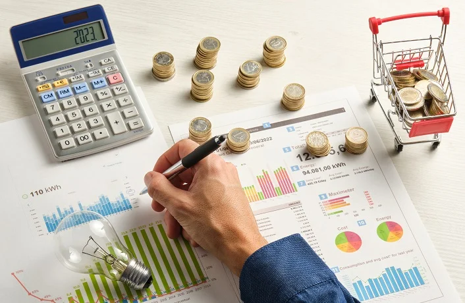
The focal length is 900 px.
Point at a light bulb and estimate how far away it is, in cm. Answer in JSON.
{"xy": [97, 250], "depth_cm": 84.4}
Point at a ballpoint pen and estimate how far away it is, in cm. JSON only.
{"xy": [192, 158], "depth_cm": 86.5}
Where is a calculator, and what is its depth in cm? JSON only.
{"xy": [78, 83], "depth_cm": 95.9}
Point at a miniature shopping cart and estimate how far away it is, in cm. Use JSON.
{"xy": [411, 61], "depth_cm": 98.9}
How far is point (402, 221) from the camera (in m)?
0.906
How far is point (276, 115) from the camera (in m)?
0.978
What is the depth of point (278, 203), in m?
0.912
